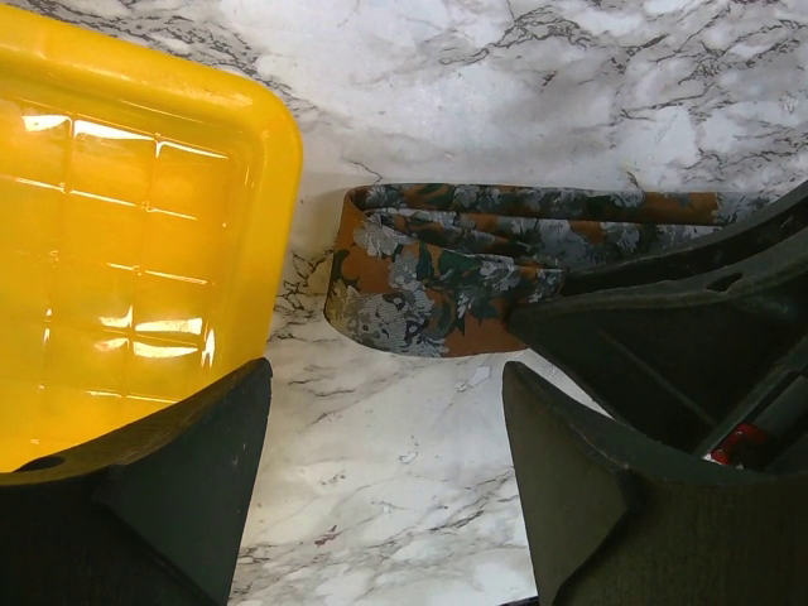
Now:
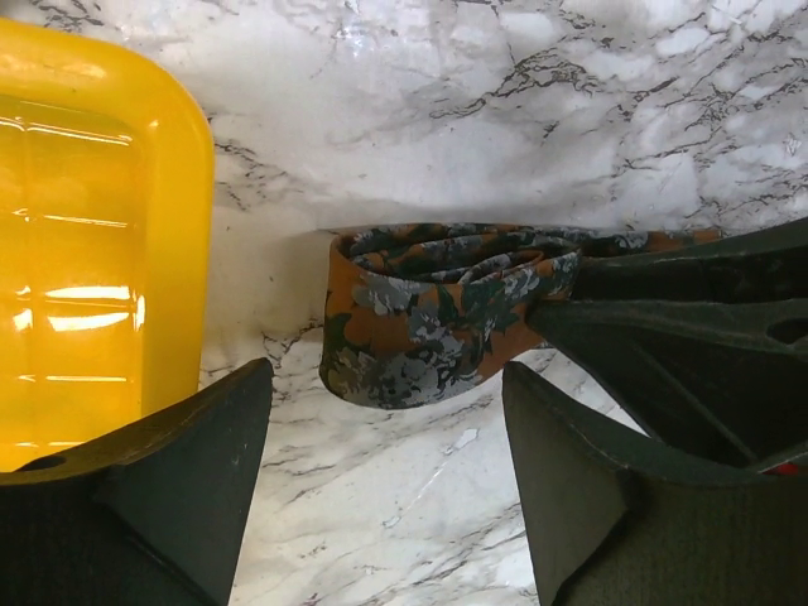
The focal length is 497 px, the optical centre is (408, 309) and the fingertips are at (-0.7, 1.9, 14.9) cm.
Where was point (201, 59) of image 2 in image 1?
[251, 9]
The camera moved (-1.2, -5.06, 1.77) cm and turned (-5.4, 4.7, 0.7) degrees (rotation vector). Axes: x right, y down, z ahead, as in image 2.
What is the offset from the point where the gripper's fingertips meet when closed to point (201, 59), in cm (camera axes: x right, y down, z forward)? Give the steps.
In image 1: (251, 9)
Lens distortion: small
With the camera's turn undone = (251, 9) rotated by (5.4, -4.7, -0.7) degrees = (188, -68)
Parallax in y = -68 - 59 = -127 px
Pixels from centre = -68 - 309 = -377 px
Depth = (focal length × move down - pixels from centre × move ahead) / parallax = (497 × (-5.06) - (-377) × 1.77) / (-127) = (-2514.82 - (-667.29)) / (-127) = -1847.53 / (-127) = 14.5 cm
Right of the camera = (x - centre x) × depth / focal length = (201 - 408) × 14.5 / 497 = -6.0 cm
Down from the camera = (y - centre y) × depth / focal length = (59 - 309) × 14.5 / 497 = -7.3 cm
Offset = (right, down, depth) - fingertips = (-6.0, -7.3, 14.5) - (-0.7, 1.9, 14.9) = (-5.3, -9.2, -0.4) cm
Is that point where the fingertips would close? no
